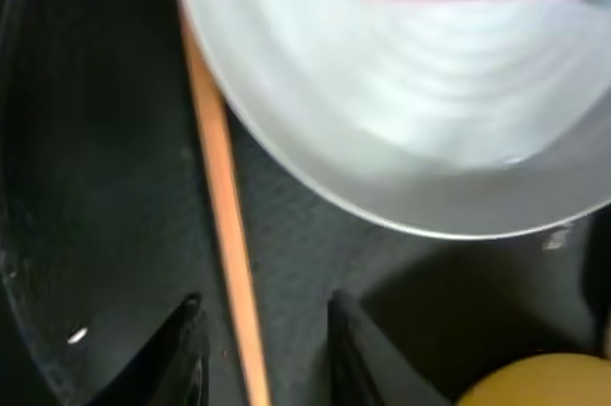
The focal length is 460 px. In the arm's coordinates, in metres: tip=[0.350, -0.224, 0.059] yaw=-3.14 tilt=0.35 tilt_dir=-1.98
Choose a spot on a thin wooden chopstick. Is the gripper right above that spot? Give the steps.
Thin wooden chopstick: at (223, 182)
Spot straight below the gripper: (242, 229)
Gap right in the image ~ -0.007 m
Gap up in the image ~ 0.016 m
Image right, in the arm's axes = (cos(yaw), sin(yaw)) = (cos(-3.14), sin(-3.14)) = (-1.000, -0.002)
Image up, in the arm's axes = (-sin(yaw), cos(yaw)) = (0.002, -1.000)
Move = gap right * image right + gap up * image up = -0.007 * (-1.000, -0.002) + 0.016 * (0.002, -1.000) = (0.007, -0.016) m
Goal = tip + move = (0.350, -0.224) + (0.007, -0.016) = (0.357, -0.240) m
Length of the move = sqrt(0.007**2 + (-0.016)**2) = 0.017 m
Lined up (within 0.02 m)? 0.017 < 0.02, so yes
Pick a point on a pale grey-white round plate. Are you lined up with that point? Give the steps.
Pale grey-white round plate: at (440, 141)
Spot straight below the gripper: (242, 229)
Gap right in the image ~ 0.068 m
Gap up in the image ~ 0.030 m
Image right, in the arm's axes = (cos(yaw), sin(yaw)) = (cos(-3.14), sin(-3.14)) = (-1.000, -0.002)
Image up, in the arm's axes = (-sin(yaw), cos(yaw)) = (0.002, -1.000)
Move = gap right * image right + gap up * image up = 0.068 * (-1.000, -0.002) + 0.030 * (0.002, -1.000) = (-0.068, -0.030) m
Goal = tip + move = (0.350, -0.224) + (-0.068, -0.030) = (0.282, -0.254) m
Length of the move = sqrt((-0.068)**2 + (-0.030)**2) = 0.074 m
Lined up (within 0.02 m)? 0.074 >= 0.02, so no
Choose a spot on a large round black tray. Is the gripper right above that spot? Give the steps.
Large round black tray: at (33, 182)
Spot straight below the gripper: (242, 229)
Gap right in the image ~ -0.067 m
Gap up in the image ~ 0.017 m
Image right, in the arm's axes = (cos(yaw), sin(yaw)) = (cos(-3.14), sin(-3.14)) = (-1.000, -0.002)
Image up, in the arm's axes = (-sin(yaw), cos(yaw)) = (0.002, -1.000)
Move = gap right * image right + gap up * image up = -0.067 * (-1.000, -0.002) + 0.017 * (0.002, -1.000) = (0.067, -0.017) m
Goal = tip + move = (0.350, -0.224) + (0.067, -0.017) = (0.417, -0.241) m
Length of the move = sqrt(0.067**2 + (-0.017)**2) = 0.069 m
Lined up (within 0.02 m)? 0.069 >= 0.02, so no
